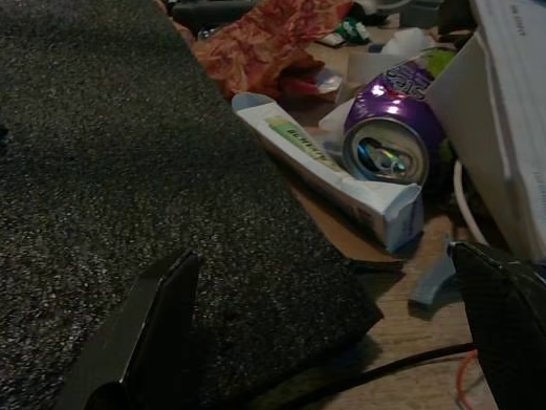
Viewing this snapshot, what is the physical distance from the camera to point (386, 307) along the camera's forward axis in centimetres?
18.5

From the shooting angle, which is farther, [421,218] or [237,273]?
[421,218]

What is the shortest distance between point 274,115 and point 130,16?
0.333 ft

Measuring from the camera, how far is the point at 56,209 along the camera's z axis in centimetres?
14.2

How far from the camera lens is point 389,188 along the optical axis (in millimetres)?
200

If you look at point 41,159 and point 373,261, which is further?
point 373,261

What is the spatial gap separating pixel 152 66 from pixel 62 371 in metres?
0.160

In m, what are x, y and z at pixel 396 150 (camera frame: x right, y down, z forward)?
(0.066, -0.029, 0.225)

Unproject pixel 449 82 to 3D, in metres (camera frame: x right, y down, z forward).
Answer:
(0.089, -0.062, 0.210)

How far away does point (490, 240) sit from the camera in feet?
0.667

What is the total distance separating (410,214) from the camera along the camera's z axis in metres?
0.204

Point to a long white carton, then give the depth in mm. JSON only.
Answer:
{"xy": [329, 164], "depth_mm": 222}

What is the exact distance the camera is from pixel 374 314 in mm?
162

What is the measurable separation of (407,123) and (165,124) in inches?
4.80

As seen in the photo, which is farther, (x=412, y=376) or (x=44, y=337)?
(x=412, y=376)

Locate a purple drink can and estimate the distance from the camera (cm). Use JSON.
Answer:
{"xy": [392, 132], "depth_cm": 22.3}

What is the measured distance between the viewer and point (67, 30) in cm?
21.5

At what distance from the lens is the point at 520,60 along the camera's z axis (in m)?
0.174

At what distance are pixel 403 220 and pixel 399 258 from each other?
1.9 centimetres
